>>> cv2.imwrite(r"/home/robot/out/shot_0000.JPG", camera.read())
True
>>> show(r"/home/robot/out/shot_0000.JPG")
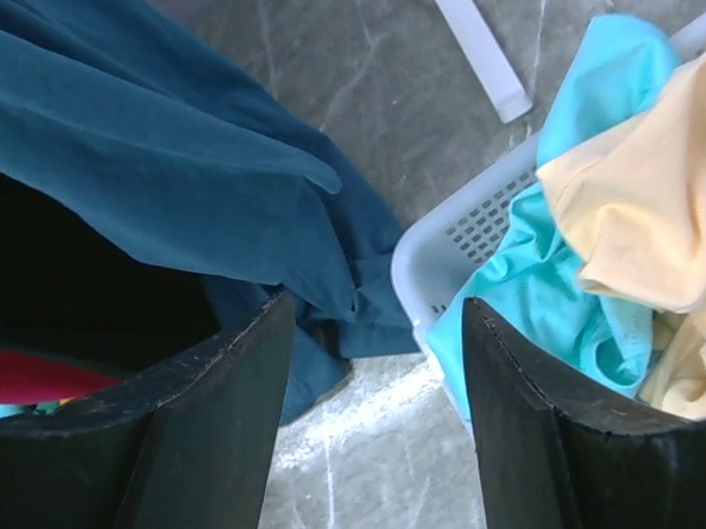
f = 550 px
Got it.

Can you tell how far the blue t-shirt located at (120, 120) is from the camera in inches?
8.7

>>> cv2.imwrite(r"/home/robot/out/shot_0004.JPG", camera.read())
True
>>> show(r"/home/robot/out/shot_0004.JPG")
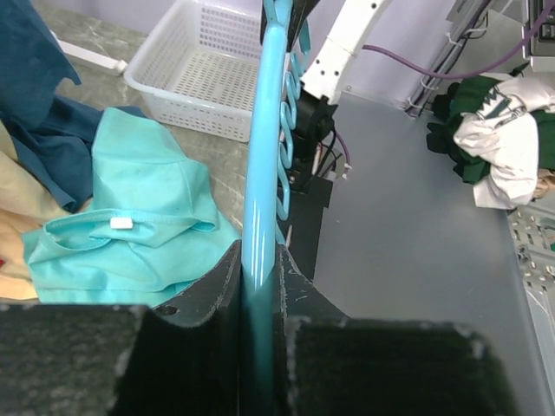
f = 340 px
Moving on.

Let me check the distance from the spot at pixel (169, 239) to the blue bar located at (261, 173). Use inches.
14.2

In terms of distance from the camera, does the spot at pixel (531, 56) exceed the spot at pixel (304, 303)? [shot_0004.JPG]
yes

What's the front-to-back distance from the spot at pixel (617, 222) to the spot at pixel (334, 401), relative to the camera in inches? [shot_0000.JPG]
8.5

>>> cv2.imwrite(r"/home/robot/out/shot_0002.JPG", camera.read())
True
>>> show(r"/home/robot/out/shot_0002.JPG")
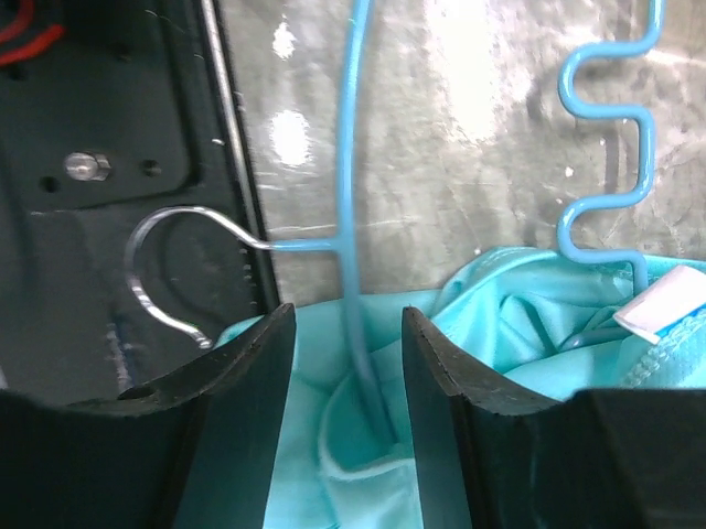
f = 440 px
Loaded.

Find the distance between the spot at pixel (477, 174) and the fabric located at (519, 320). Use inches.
2.2

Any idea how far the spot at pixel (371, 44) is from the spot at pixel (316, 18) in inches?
0.8

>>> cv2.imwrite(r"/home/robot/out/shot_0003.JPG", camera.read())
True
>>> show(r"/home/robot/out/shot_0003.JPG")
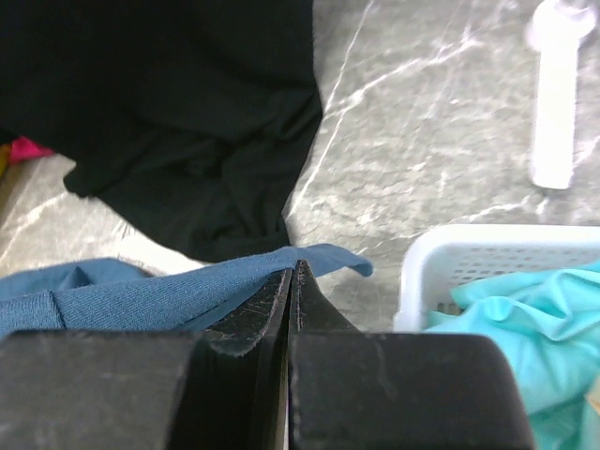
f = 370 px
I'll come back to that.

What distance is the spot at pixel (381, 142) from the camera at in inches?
15.2

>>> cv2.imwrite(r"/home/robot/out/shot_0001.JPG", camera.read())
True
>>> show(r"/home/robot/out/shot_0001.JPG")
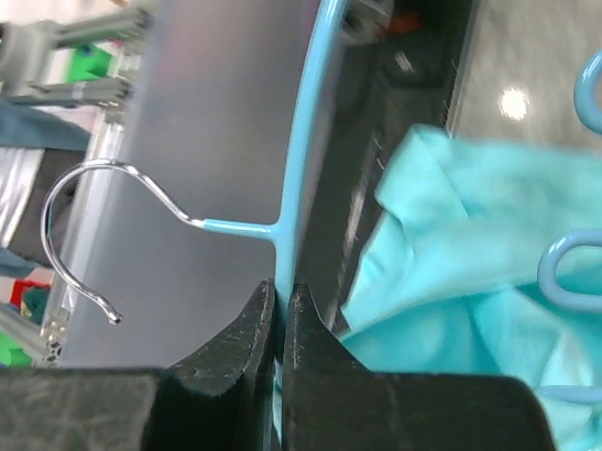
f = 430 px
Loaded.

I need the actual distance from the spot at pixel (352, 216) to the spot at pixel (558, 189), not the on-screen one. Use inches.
6.9

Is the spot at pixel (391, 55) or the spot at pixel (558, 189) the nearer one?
spot at pixel (558, 189)

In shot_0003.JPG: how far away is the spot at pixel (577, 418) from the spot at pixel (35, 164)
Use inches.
21.8

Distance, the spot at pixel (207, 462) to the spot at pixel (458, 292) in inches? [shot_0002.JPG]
4.6

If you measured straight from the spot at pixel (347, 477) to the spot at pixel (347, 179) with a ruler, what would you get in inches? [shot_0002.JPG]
4.3

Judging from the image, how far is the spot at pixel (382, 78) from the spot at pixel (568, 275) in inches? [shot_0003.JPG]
10.7

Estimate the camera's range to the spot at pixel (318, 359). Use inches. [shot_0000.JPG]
18.7

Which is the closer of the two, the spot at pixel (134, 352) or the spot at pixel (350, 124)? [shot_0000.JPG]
spot at pixel (134, 352)

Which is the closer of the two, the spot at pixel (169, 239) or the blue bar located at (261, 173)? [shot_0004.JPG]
blue bar located at (261, 173)

